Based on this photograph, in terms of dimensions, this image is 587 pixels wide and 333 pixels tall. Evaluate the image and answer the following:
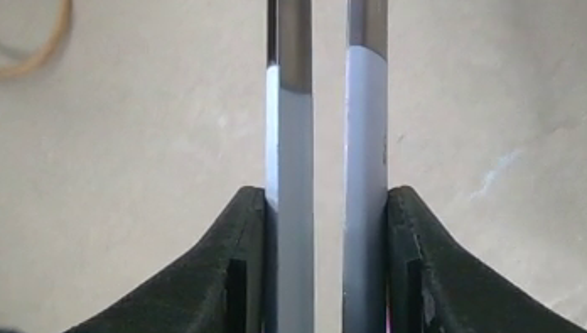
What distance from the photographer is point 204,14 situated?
0.939ft

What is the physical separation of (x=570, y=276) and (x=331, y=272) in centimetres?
9.0

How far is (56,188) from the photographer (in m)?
0.337

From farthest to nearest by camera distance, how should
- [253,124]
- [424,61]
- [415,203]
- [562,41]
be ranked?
[253,124], [424,61], [562,41], [415,203]

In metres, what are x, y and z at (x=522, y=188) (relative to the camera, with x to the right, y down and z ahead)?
(0.079, 0.007, 0.248)

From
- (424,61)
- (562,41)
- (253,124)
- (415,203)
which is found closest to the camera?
(415,203)

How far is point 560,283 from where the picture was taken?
0.819ft

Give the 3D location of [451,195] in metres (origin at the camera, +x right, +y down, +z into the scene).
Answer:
(0.057, 0.010, 0.260)

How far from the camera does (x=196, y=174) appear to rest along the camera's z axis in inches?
11.95

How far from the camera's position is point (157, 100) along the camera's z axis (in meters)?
0.304

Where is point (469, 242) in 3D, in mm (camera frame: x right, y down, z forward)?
(63, 27, 261)

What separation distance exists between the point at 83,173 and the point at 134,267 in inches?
1.86

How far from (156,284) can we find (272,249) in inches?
1.37

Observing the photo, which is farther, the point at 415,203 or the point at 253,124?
the point at 253,124

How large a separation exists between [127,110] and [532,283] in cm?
17.6

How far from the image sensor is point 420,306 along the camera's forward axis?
88mm

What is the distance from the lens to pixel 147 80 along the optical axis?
304 millimetres

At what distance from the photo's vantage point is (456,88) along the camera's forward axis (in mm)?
251

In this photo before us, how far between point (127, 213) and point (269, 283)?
0.210m

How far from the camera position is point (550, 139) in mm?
241

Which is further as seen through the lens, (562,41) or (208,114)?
(208,114)

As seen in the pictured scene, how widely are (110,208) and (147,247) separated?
2.4 centimetres
